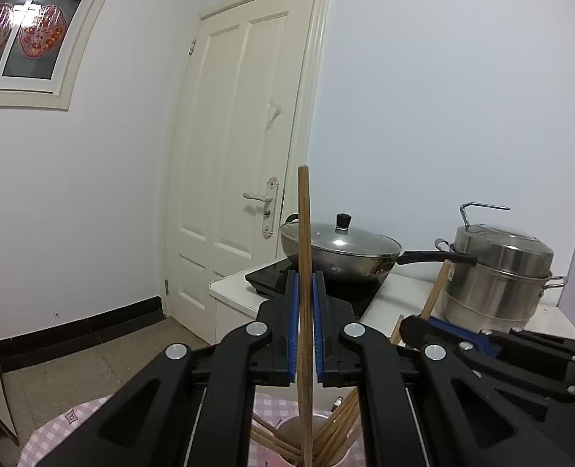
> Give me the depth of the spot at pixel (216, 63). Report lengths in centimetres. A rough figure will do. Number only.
113
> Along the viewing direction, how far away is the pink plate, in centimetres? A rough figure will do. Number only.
not in this picture
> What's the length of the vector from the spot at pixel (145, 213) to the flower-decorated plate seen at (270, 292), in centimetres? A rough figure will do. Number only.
no flower-decorated plate in this image
